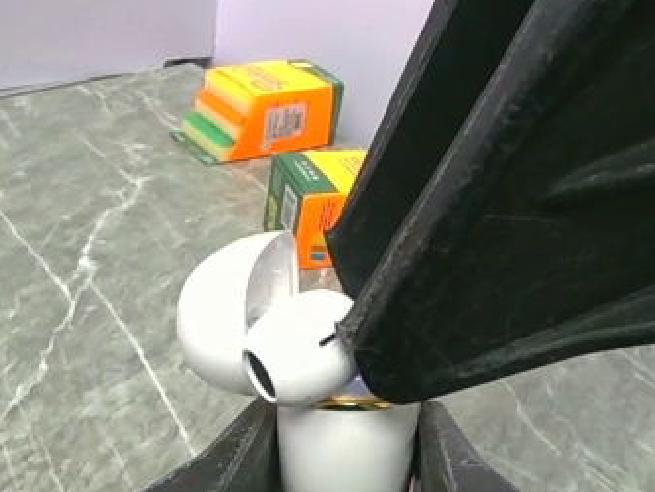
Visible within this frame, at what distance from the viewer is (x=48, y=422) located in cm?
44.5

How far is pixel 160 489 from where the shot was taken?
0.316 ft

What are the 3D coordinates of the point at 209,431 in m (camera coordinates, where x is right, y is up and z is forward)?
(-0.070, -0.112, 0.459)

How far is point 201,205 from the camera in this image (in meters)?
0.685

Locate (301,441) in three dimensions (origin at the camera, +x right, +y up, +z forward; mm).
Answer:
(-4, -30, 115)

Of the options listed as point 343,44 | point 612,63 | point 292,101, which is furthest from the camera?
point 343,44

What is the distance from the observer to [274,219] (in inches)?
25.41

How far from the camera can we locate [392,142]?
0.399ft

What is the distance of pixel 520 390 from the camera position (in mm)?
540

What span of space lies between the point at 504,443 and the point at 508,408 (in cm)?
3.8

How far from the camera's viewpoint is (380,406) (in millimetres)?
112

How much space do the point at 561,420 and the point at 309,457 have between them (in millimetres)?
449

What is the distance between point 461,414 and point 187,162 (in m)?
0.379

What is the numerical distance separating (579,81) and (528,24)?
10mm

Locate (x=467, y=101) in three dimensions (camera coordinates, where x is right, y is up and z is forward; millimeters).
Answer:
(22, 22, 120)

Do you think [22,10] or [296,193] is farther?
[22,10]

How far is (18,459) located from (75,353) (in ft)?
0.306

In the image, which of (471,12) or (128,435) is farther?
(128,435)

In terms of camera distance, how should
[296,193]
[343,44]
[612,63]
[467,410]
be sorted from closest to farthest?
1. [612,63]
2. [467,410]
3. [296,193]
4. [343,44]

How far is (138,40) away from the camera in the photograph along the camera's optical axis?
931 mm

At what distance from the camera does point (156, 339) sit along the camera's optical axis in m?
0.524

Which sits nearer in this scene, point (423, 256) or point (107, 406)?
point (423, 256)

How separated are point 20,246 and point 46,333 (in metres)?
0.104
